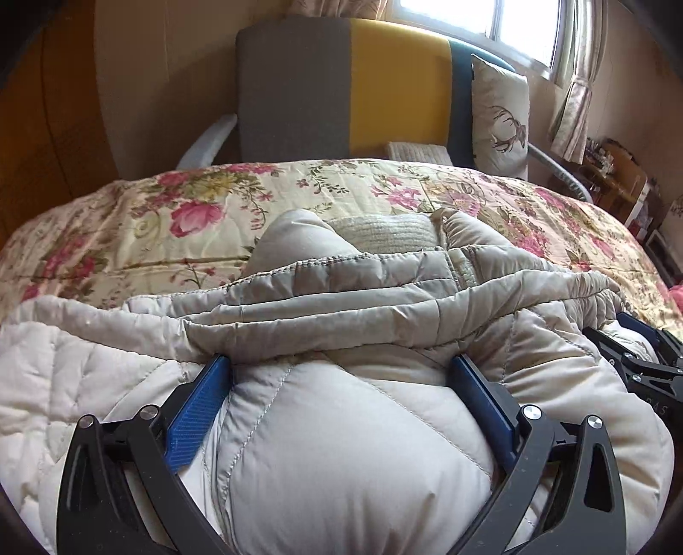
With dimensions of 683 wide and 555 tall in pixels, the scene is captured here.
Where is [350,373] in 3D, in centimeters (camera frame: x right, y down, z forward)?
(0.3, 3.5, 9.9)

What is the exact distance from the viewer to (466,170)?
328 millimetres

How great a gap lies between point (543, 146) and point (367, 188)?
68.00 inches

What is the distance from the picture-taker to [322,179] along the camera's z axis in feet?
0.867

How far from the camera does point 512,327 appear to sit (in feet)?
0.334

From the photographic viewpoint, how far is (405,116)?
0.775 meters

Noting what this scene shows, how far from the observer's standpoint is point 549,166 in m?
0.726

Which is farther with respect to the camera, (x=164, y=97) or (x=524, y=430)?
(x=164, y=97)

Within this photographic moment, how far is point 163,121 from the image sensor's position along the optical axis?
826 millimetres

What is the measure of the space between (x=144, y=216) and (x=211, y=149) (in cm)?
36.4

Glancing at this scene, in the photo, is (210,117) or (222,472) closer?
(222,472)

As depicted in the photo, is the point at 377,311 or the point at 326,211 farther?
the point at 326,211

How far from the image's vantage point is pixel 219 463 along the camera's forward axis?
0.065 metres

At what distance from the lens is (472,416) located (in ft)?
0.260

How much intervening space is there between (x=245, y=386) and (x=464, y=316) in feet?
0.317

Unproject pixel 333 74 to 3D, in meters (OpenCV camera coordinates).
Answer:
(-0.027, -0.685, 0.663)

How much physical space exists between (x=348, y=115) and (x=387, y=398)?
0.906m
